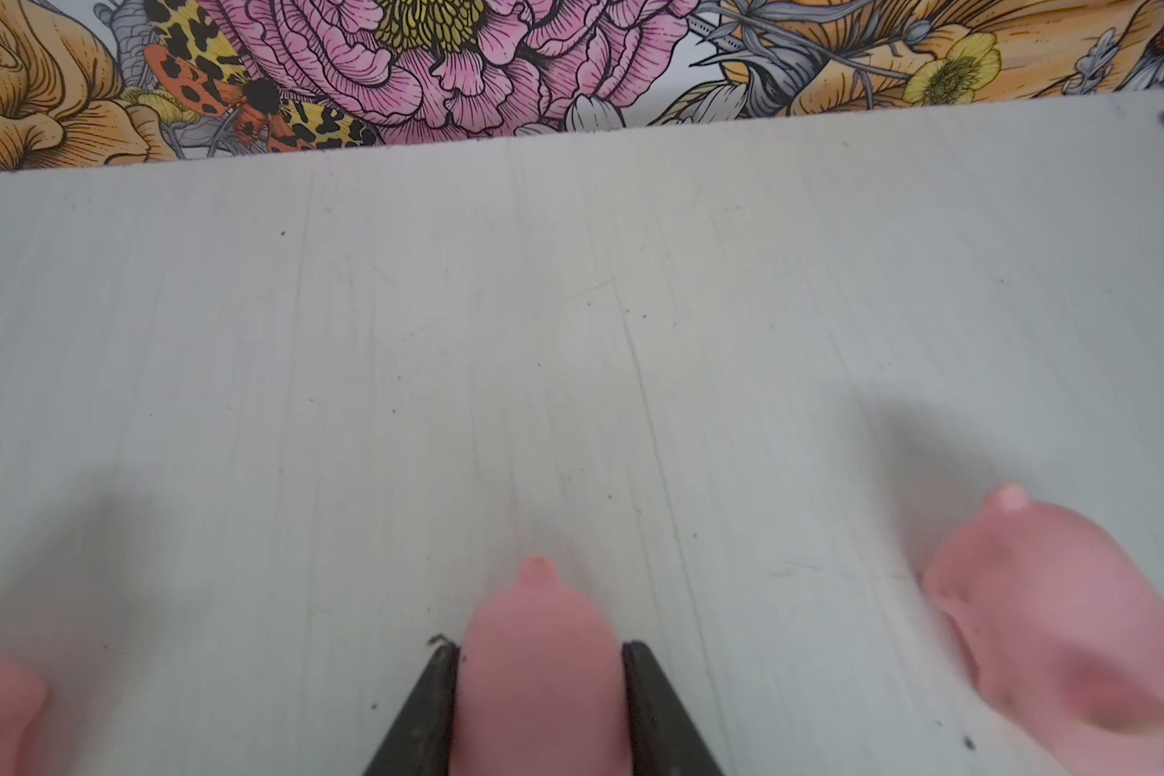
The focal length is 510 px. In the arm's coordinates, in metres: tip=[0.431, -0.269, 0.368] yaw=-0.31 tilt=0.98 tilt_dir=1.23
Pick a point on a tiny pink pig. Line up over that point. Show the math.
Tiny pink pig: pixel (538, 702)
Where the gripper would land: (540, 679)
Error right in the picture ≈ -0.001 m
Error up in the picture ≈ -0.003 m
Picture right, in the arm's axes = (cos(yaw), sin(yaw)) = (cos(-0.31), sin(-0.31)) = (0.952, -0.305)
Picture up, in the arm's axes = (-sin(yaw), cos(yaw)) = (0.305, 0.952)
Move = error right × picture right + error up × picture up = -0.001 × (0.952, -0.305) + (-0.003) × (0.305, 0.952) = (-0.002, -0.003) m
New position = tip + move = (0.431, -0.269) + (-0.002, -0.003) = (0.429, -0.272) m
Length of the move = √((-0.002)² + (-0.003)²) = 0.004 m
Lined up already (within 0.02 m)? 0.004 < 0.02, so yes
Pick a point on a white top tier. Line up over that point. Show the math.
White top tier: pixel (542, 304)
Where the gripper would land: (540, 679)
Error right in the picture ≈ 0.002 m
Error up in the picture ≈ 0.086 m
Picture right, in the arm's axes = (cos(yaw), sin(yaw)) = (cos(-0.31), sin(-0.31)) = (0.952, -0.305)
Picture up, in the arm's axes = (-sin(yaw), cos(yaw)) = (0.305, 0.952)
Move = error right × picture right + error up × picture up = 0.002 × (0.952, -0.305) + 0.086 × (0.305, 0.952) = (0.028, 0.081) m
New position = tip + move = (0.431, -0.269) + (0.028, 0.081) = (0.459, -0.188) m
Length of the move = √(0.028² + 0.081²) = 0.086 m
Lined up already (within 0.02 m)? 0.086 ≥ 0.02, so no
